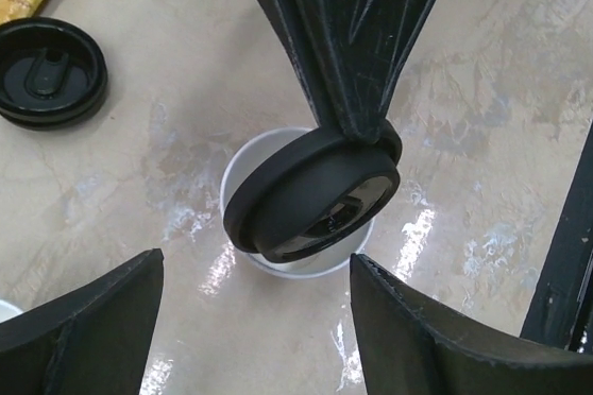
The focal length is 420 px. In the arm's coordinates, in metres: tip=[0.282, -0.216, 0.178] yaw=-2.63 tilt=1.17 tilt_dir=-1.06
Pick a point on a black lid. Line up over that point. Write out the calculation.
Black lid: at (308, 199)
Spot straight below the gripper: (263, 301)
Gap right in the picture: about 0.019 m
Gap up in the picture: about 0.024 m
Picture right, in the arm's axes = (cos(yaw), sin(yaw)) = (cos(-2.63), sin(-2.63)) = (-0.872, -0.490)
Picture up, in the arm's axes = (-sin(yaw), cos(yaw)) = (0.490, -0.872)
Move = gap right * picture right + gap up * picture up = 0.019 * (-0.872, -0.490) + 0.024 * (0.490, -0.872) = (-0.005, -0.030) m
Goal = tip + move = (0.282, -0.216) + (-0.005, -0.030) = (0.277, -0.246) m
Length of the move = sqrt((-0.005)^2 + (-0.030)^2) = 0.030 m
Already lined up (within 0.02 m)? 0.030 >= 0.02, so no
